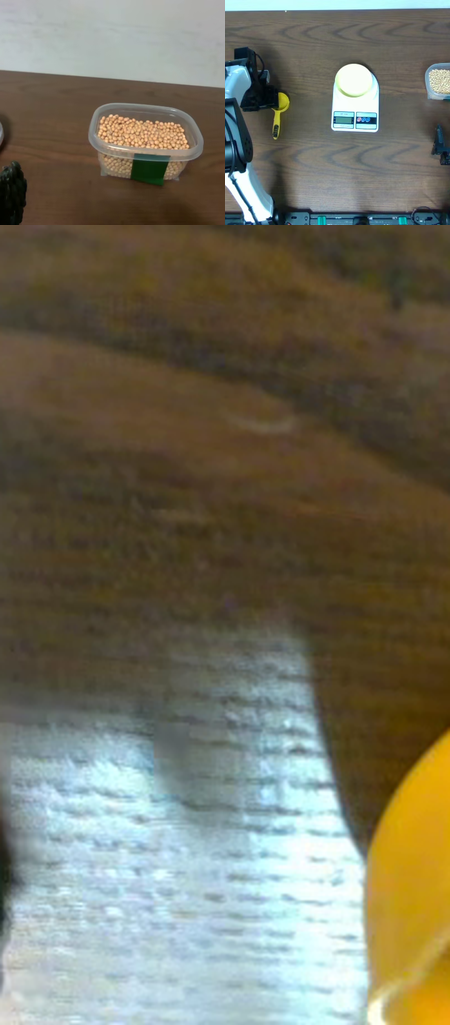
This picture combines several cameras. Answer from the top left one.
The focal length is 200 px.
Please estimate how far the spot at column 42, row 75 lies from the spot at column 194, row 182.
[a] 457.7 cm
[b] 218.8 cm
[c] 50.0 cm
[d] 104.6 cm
c
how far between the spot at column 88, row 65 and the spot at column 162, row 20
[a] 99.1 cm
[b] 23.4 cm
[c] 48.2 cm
b
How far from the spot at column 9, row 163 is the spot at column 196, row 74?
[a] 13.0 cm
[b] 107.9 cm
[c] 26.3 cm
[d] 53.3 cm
d
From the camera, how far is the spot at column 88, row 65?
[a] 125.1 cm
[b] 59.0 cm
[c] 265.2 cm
b
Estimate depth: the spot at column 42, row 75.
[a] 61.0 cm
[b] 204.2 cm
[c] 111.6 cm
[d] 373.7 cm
a
